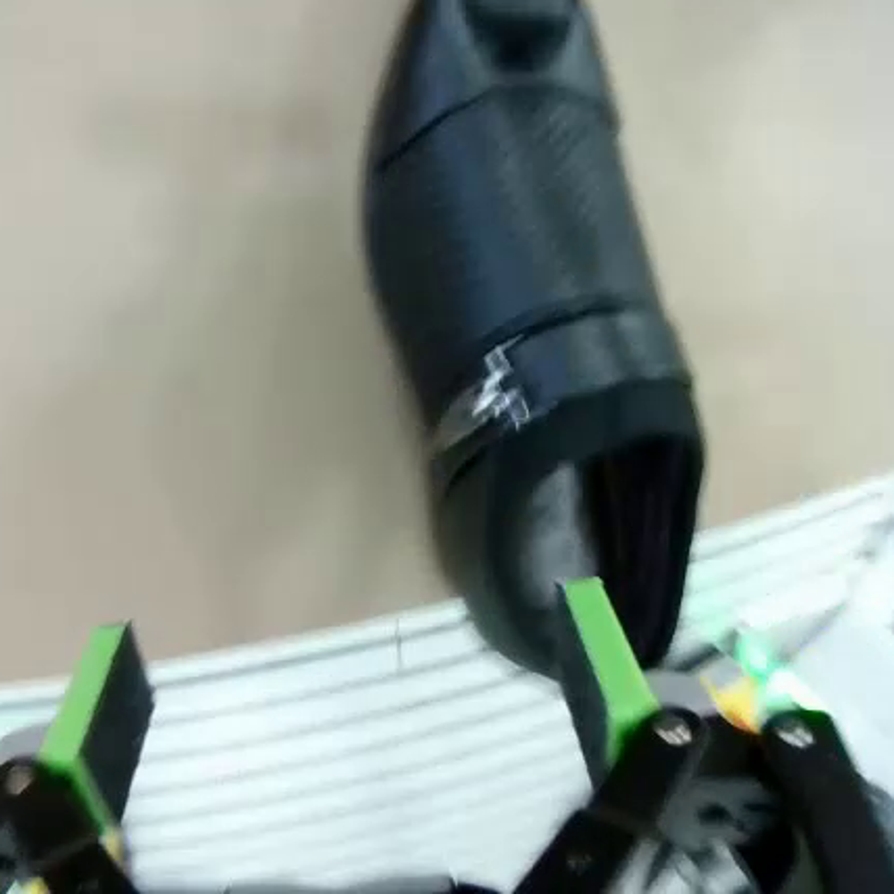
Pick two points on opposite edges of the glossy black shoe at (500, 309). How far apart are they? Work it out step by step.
True size ≈ 8.6 cm
Edges: (393, 337), (650, 271)
Apparent size = √((650 − 393)² + (337 − 271)²) = 265 px
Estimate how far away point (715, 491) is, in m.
0.34
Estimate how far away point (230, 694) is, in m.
0.47
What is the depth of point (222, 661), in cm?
45.9
